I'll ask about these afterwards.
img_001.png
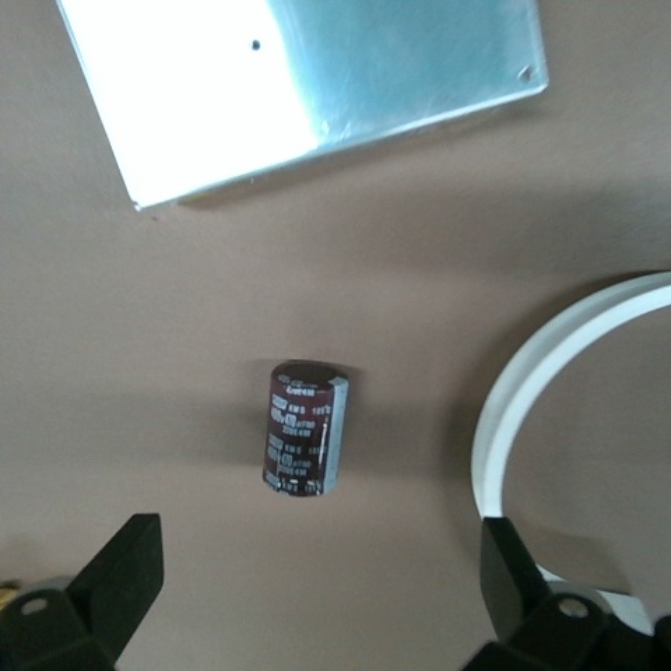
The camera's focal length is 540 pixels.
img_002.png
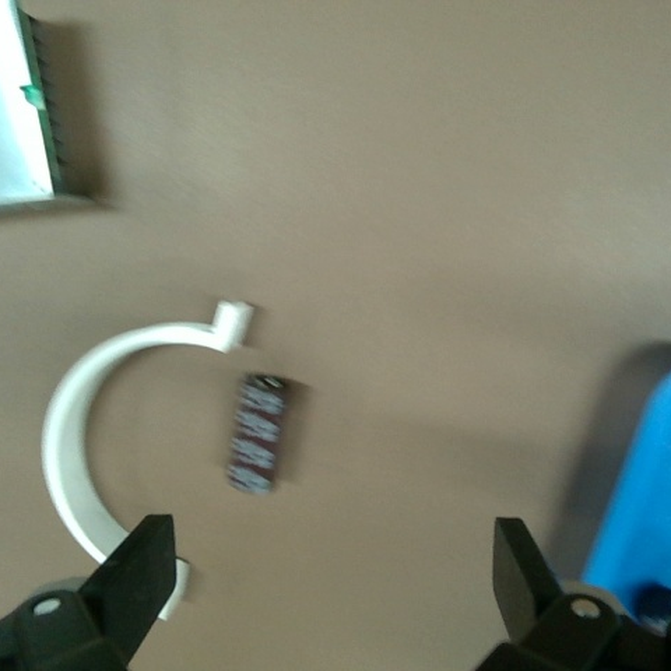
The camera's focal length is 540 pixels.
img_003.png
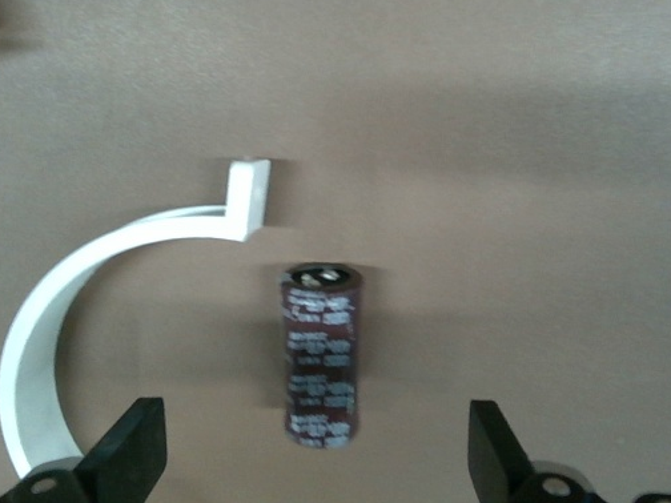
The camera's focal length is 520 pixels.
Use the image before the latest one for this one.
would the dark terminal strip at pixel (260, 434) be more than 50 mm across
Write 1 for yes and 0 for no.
0
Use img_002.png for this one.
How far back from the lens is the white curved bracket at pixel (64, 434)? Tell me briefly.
Close to 314 mm.
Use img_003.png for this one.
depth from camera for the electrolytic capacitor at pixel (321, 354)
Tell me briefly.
Approximately 177 mm.
